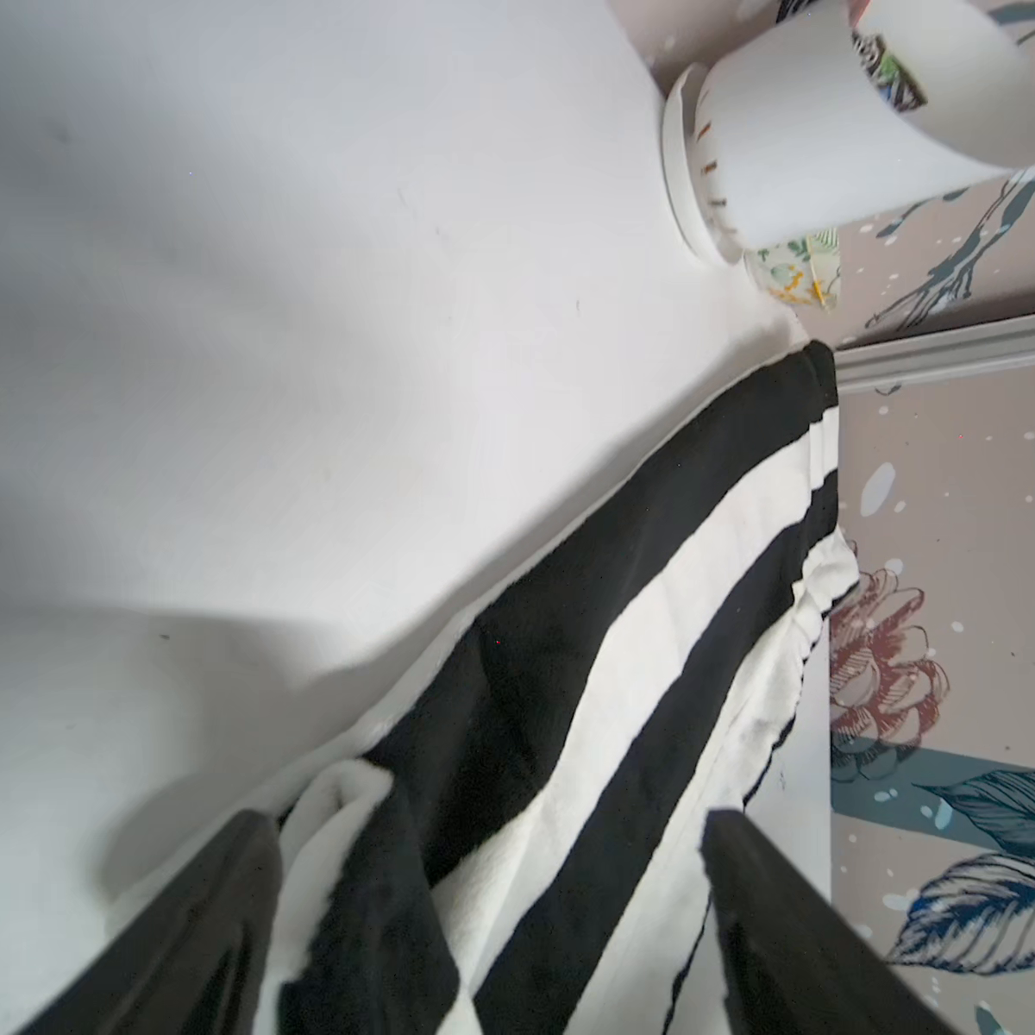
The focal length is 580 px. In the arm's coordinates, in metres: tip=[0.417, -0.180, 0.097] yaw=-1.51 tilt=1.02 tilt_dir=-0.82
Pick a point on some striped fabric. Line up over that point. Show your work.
Striped fabric: at (498, 889)
Spot straight below the gripper: (242, 743)
Error right in the picture ~ 0.078 m
Error up in the picture ~ -0.056 m
Picture right, in the arm's axes = (cos(yaw), sin(yaw)) = (cos(-1.51), sin(-1.51)) = (0.061, -0.998)
Picture up, in the arm's axes = (-sin(yaw), cos(yaw)) = (0.998, 0.061)
Move = error right * picture right + error up * picture up = 0.078 * (0.061, -0.998) + (-0.056) * (0.998, 0.061) = (-0.051, -0.081) m
Target = tip + move = (0.417, -0.180) + (-0.051, -0.081) = (0.366, -0.261) m
Length of the move = sqrt((-0.051)**2 + (-0.081)**2) = 0.096 m
Lined up to begin with (within 0.02 m)? 0.096 >= 0.02, so no
